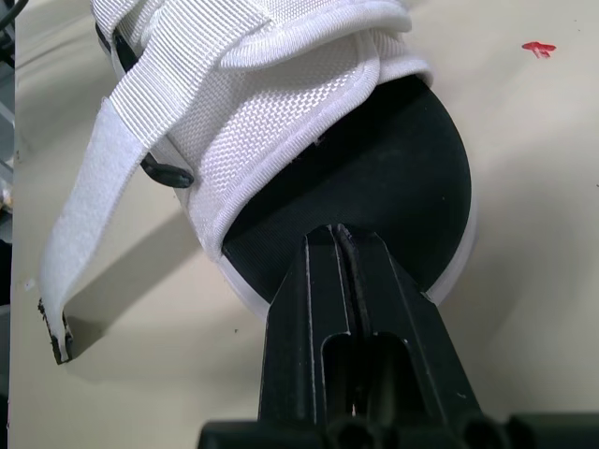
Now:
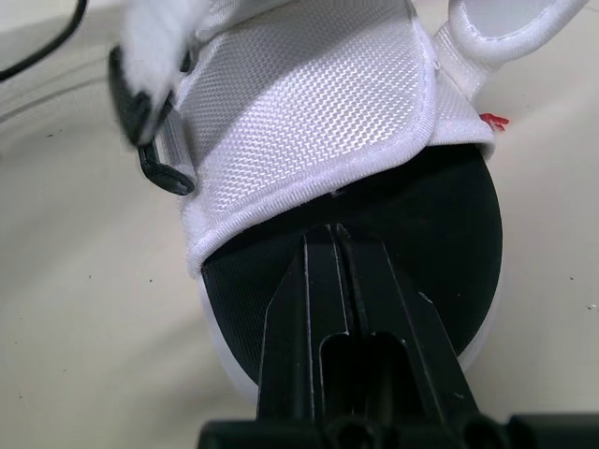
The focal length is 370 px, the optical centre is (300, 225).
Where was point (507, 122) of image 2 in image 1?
[552, 48]
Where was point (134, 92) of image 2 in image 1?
moved
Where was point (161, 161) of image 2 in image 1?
on the gripper
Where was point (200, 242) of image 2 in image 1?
moved
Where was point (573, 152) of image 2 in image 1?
out of view
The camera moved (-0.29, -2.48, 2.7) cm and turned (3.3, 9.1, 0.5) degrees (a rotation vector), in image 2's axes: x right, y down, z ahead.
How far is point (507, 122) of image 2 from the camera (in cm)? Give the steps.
Same point in image 1: (552, 48)
Lens distortion: small
Without the rotation = (552, 48) rotated by (-3.3, -9.1, -0.5) degrees = (468, 86)
Parallax in x = 468 − 507 = -39 px
Pixels from centre = 468 − 300 = 168 px
Depth = (focal length × move right − pixels from centre × move ahead) ÷ parallax = (370 × (-0.29) − 168 × 2.7) ÷ (-39) = (-107.3 − 453.6) ÷ (-39) = -560.9 ÷ (-39) = 14.4 cm
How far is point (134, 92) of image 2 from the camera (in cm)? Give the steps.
Same point in image 1: it moved, so can't triangulate
Estimated depth ≈ 8.2 cm
